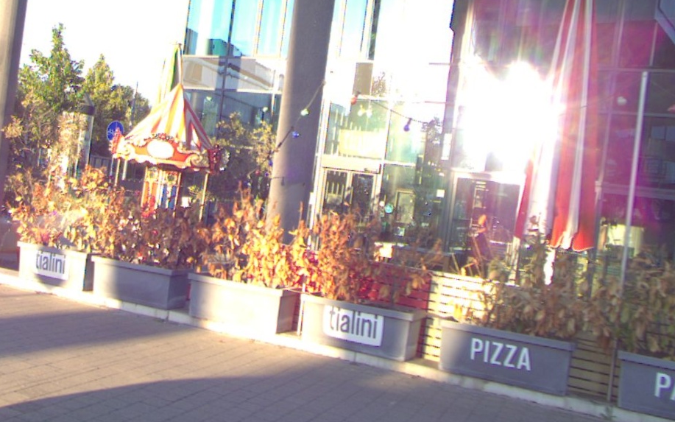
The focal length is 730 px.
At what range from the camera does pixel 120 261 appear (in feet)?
24.4

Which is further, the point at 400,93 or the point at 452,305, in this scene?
the point at 400,93

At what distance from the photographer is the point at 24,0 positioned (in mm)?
9389

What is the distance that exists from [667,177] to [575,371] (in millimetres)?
8644

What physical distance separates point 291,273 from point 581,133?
4.76 m

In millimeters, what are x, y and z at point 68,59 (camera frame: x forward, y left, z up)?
(28140, 10959, 5980)

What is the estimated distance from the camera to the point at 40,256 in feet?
25.7

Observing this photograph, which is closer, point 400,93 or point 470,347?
point 470,347

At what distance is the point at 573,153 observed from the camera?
9.64 m

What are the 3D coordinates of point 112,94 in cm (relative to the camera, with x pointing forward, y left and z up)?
(5041, 1622, 809)

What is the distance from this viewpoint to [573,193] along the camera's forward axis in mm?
9635

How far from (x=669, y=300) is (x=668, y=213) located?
874 centimetres

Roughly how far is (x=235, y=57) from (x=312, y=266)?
10.9 m

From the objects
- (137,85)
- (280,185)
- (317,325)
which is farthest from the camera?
(137,85)

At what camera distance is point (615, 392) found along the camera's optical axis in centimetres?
614

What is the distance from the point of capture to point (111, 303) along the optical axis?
7539mm

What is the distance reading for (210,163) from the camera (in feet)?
32.2

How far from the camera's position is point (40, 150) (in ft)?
32.6

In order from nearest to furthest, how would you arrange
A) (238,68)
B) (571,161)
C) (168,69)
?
(571,161)
(168,69)
(238,68)

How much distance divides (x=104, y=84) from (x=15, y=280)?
45.9 meters

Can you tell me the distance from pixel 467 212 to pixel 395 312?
10920mm

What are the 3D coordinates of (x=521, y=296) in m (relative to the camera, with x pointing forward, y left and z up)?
(6.41, -1.47, -0.67)

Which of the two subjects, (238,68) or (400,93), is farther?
(238,68)
